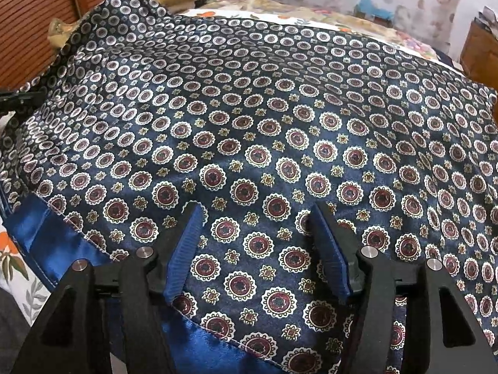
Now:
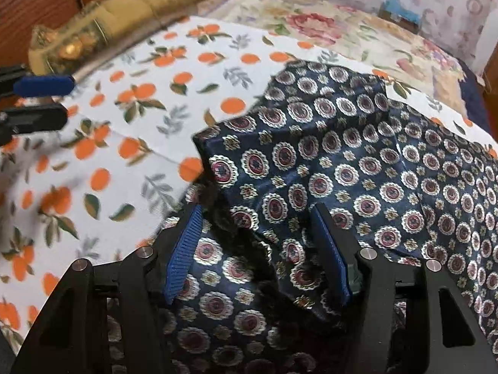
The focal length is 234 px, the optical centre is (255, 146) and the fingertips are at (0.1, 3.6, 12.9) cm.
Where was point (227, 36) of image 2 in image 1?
[223, 18]
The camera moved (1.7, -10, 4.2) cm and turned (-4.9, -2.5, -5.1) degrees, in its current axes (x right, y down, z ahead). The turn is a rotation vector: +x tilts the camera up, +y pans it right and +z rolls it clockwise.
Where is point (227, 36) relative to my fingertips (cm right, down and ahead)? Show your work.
Match in image 1: (223, 18)
Lens distortion: too large to triangulate
Depth by eye ≈ 28.1 cm
Right of the camera ≈ -3.7 cm
Down from the camera ≈ -14.4 cm
Offset = (right, down, depth) - fingertips = (-3.7, -14.4, 28.1) - (0.1, 3.6, 12.9) = (-3.8, -18.0, 15.2) cm
Would closing now pinch that exact spot? no
